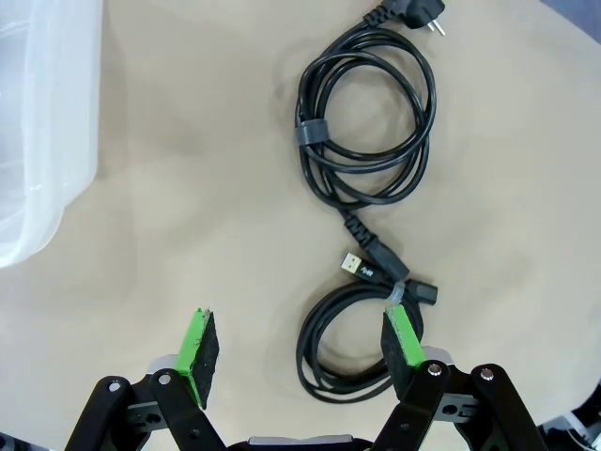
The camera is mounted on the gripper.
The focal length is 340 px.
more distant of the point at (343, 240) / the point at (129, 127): The point at (343, 240).
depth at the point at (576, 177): 28.7 centimeters.
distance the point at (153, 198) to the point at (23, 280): 16.2 centimeters.
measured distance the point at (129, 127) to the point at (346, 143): 16.2 centimeters.
